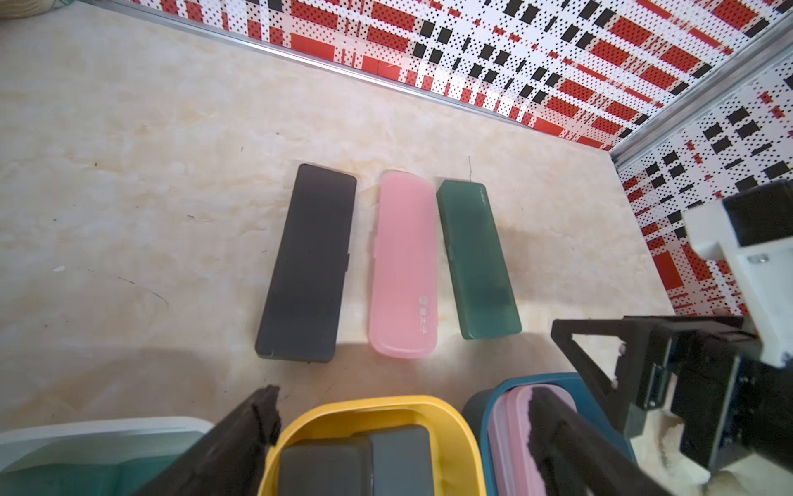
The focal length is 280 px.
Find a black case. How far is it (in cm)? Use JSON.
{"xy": [298, 327], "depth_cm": 24.9}
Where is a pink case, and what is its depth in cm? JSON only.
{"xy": [403, 312], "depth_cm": 29.6}
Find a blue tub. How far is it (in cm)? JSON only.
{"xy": [477, 408], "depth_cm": 25.4}
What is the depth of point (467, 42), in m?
0.46
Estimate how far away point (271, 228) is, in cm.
30.2
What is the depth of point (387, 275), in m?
0.31
